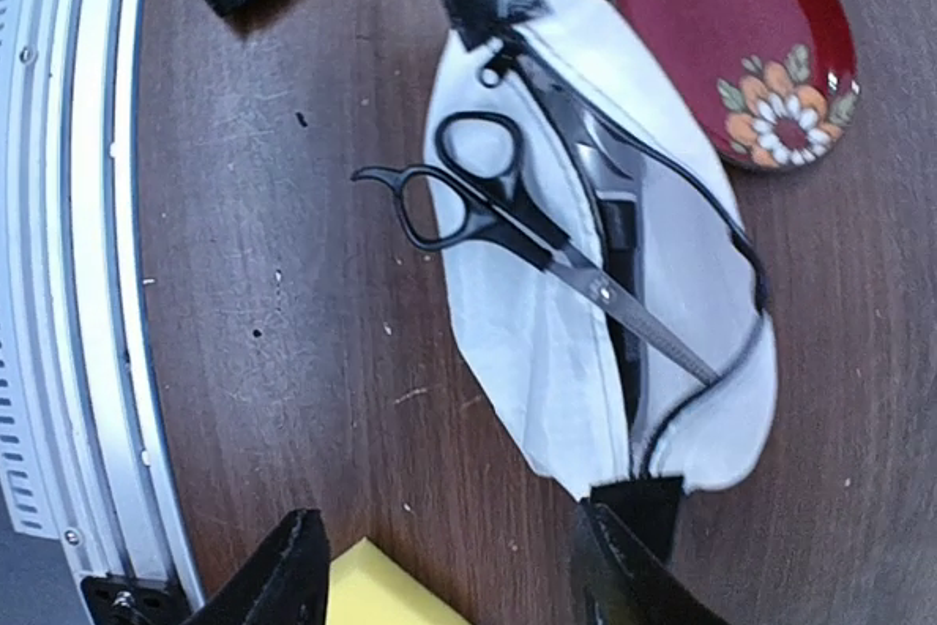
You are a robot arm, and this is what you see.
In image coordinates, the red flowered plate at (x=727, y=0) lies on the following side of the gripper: right.
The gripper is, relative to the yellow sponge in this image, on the right.
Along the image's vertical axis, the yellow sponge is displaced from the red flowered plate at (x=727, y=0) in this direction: down.
